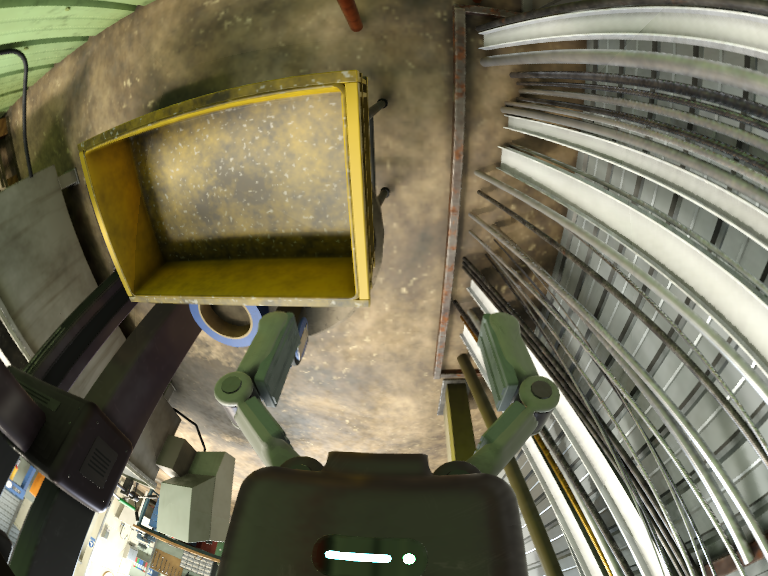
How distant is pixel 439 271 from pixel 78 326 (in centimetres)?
115.7

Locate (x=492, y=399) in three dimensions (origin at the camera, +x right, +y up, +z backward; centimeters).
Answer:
(55.6, -57.1, -149.5)

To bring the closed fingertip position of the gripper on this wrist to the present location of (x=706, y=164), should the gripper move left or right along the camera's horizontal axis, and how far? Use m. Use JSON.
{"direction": "right", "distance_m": 0.437}

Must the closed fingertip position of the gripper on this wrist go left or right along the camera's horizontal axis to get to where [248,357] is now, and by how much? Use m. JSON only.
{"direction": "left", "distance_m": 0.046}

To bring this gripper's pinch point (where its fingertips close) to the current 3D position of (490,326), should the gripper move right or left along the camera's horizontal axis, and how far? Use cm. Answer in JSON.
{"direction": "right", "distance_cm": 3.6}

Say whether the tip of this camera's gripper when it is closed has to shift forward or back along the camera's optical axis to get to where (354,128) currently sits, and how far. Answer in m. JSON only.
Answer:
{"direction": "forward", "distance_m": 0.084}

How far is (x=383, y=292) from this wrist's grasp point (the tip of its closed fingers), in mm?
1026

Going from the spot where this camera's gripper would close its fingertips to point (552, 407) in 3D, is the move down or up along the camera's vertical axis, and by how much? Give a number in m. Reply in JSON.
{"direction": "down", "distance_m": 0.019}

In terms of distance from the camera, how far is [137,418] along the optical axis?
461 millimetres

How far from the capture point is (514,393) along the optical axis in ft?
0.287

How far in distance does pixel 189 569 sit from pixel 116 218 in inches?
207.66

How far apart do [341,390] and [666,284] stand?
54.31 inches

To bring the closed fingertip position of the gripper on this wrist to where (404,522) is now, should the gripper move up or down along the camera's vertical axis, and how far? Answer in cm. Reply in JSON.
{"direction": "down", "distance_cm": 2.5}

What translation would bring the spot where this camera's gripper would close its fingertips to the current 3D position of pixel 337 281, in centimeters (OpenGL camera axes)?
(-4.7, 2.1, -18.8)

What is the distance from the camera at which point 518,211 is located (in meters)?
0.945

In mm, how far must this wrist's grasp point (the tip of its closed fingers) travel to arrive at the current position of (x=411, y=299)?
1044

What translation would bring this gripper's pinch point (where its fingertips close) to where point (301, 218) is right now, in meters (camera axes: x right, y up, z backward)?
(-0.089, 0.088, -0.203)

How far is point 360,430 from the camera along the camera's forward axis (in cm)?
169.8

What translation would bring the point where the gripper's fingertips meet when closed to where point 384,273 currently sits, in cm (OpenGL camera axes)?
(0.0, 6.5, -98.1)

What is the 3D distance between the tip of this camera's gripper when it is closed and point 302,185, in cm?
23.3
